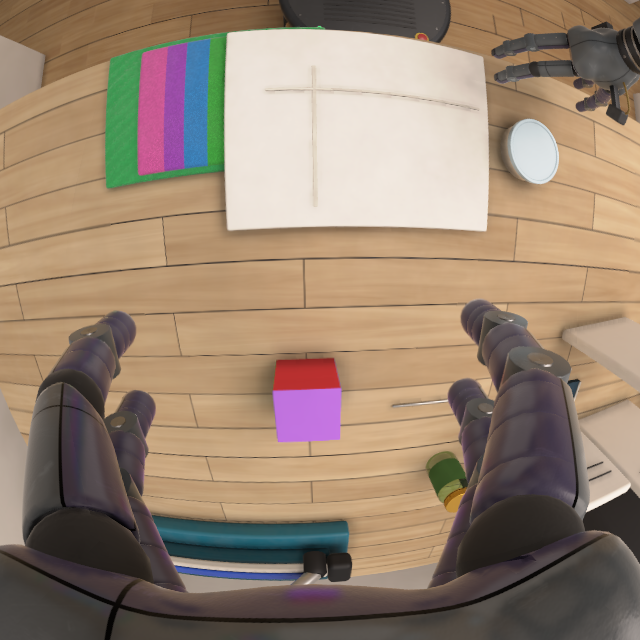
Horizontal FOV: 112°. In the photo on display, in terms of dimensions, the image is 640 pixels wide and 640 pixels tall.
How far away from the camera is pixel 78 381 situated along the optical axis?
7.5cm

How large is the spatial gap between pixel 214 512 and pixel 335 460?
353mm

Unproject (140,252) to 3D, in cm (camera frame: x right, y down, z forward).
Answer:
(-29.3, -11.0, 47.2)

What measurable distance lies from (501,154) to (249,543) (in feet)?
3.265

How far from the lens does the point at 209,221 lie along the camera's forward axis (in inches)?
18.34

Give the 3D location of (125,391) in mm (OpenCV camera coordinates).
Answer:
(-385, 141, 558)

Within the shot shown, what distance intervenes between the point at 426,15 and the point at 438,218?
2.942 ft

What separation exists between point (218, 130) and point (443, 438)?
0.719 m

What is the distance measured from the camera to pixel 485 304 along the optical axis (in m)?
0.138

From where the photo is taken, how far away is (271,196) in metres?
0.441

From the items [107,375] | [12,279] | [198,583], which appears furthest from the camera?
[198,583]

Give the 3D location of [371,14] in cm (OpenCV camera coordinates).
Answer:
(16.4, -97.1, 70.9)

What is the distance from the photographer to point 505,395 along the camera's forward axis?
73 mm

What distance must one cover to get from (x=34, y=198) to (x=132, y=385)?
414 mm

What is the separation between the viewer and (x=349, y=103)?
40.2 centimetres

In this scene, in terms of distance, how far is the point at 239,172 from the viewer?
42.4cm

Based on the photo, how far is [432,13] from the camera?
0.704 meters

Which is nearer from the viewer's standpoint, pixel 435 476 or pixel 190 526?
pixel 435 476

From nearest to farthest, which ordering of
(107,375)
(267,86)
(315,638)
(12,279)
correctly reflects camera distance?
1. (315,638)
2. (107,375)
3. (267,86)
4. (12,279)

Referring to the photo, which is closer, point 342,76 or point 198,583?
point 342,76

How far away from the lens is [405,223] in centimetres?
47.3

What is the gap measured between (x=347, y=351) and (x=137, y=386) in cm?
40.6

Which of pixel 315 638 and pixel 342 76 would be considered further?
pixel 342 76
